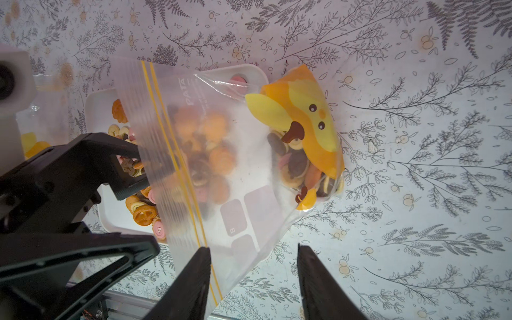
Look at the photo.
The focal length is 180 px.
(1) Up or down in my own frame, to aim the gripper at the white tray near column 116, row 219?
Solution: down
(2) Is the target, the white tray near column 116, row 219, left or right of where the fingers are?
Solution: left
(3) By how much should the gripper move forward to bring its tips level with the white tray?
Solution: approximately 22.3 cm
